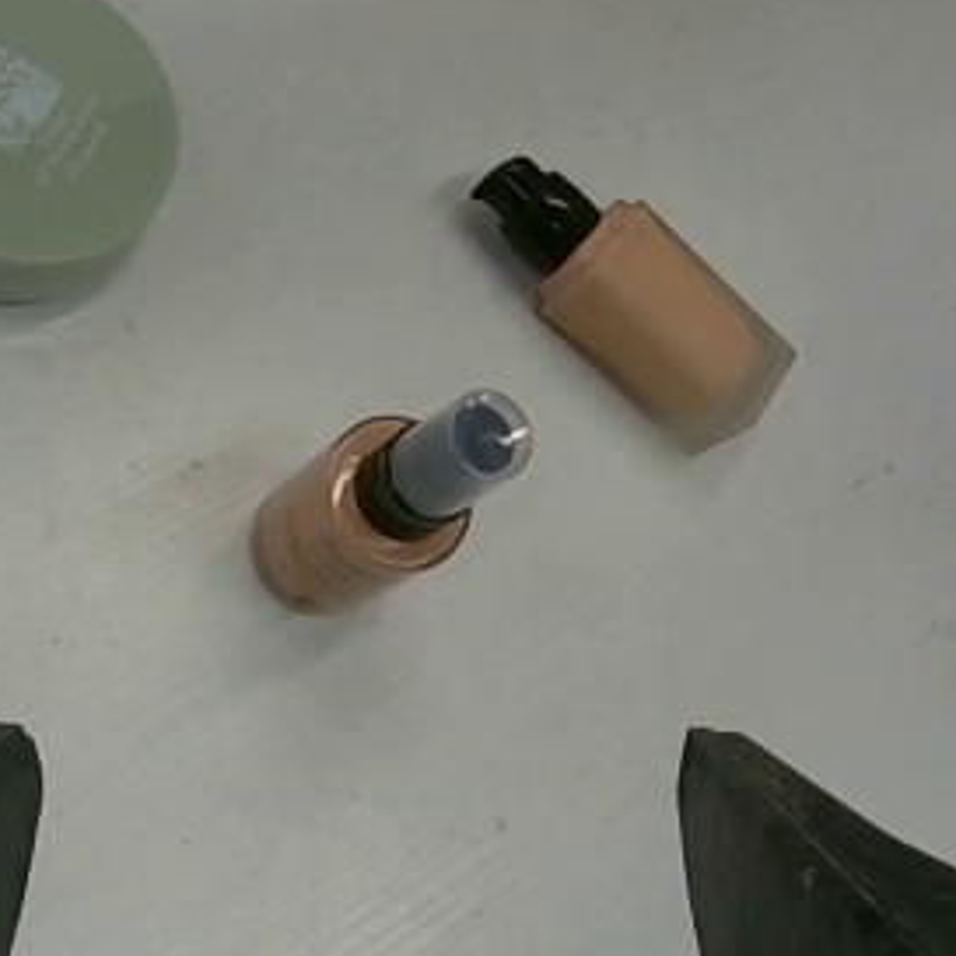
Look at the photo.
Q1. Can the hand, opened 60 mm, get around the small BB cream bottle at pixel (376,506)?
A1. Yep.

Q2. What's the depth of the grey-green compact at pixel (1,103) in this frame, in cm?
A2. 31.2 cm.

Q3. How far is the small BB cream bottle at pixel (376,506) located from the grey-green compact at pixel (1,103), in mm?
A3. 128 mm.

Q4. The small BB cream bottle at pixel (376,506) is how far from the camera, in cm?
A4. 29.8 cm.

